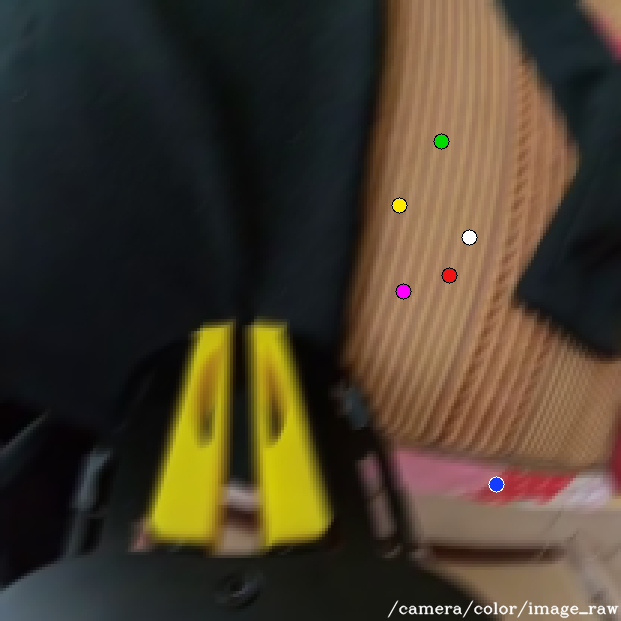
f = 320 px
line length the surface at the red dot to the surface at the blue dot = 17.6 cm
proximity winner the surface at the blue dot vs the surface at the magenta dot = the surface at the magenta dot
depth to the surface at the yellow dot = 17.7 cm
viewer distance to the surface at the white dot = 18.1 cm
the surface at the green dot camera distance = 17.2 cm
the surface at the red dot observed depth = 18.3 cm
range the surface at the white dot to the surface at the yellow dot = 4.6 cm
